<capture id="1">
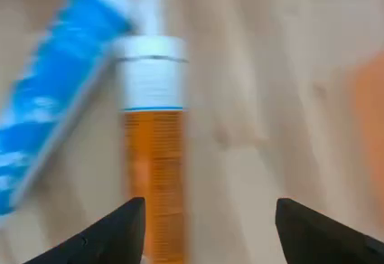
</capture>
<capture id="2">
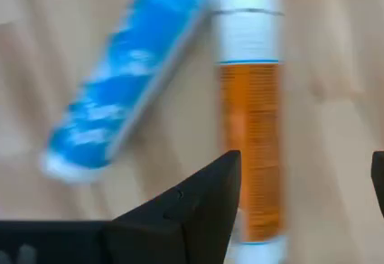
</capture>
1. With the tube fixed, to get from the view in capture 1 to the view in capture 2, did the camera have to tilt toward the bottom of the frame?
yes
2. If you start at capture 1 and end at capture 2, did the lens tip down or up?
down
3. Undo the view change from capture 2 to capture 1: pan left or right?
left
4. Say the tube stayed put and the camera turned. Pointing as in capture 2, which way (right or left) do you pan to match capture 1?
right
